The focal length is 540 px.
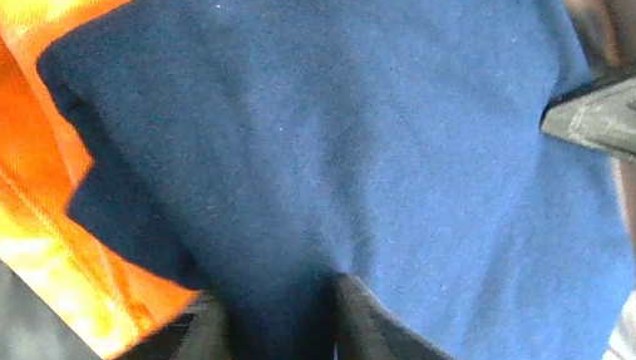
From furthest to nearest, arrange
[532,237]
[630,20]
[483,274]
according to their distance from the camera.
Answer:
[630,20], [532,237], [483,274]

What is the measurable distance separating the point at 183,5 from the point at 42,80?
3.9 centimetres

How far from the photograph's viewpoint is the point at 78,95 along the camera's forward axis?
123mm

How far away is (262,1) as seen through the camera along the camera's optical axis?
15.2cm

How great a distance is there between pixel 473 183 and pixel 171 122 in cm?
12.8

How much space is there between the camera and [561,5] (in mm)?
251

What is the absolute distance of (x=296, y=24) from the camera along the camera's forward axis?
158mm

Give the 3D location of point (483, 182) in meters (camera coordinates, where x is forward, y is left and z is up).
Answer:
(0.217, -0.065, -0.001)

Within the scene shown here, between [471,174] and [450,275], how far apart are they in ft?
0.130

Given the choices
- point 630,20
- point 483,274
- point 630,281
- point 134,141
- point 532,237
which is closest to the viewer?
point 134,141

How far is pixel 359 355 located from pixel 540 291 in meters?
0.176

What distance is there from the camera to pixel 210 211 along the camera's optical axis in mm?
129

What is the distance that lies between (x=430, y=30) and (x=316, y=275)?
0.357 feet

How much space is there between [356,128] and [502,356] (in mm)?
122

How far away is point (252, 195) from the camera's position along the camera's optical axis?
0.135 meters

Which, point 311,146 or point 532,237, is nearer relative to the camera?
point 311,146

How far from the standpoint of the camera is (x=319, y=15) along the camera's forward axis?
165 mm

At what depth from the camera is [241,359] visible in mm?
130

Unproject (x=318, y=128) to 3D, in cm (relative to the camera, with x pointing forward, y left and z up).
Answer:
(15.5, 0.0, 1.4)

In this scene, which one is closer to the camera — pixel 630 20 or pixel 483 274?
pixel 483 274

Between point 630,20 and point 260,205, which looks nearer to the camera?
point 260,205

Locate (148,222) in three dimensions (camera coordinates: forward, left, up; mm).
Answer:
(133, 43, -11)

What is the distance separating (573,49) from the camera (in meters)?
0.253
